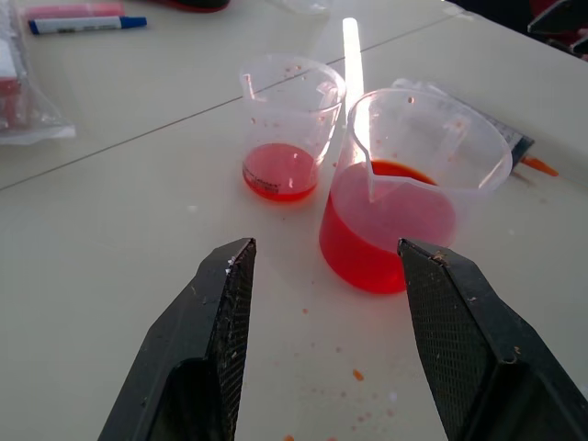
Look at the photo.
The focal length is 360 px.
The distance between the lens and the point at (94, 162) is 0.297 meters.
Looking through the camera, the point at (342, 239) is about 0.233 meters away.
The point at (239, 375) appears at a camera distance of 0.077 meters.
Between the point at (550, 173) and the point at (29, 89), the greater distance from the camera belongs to the point at (550, 173).
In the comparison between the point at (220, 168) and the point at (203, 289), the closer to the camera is the point at (203, 289).
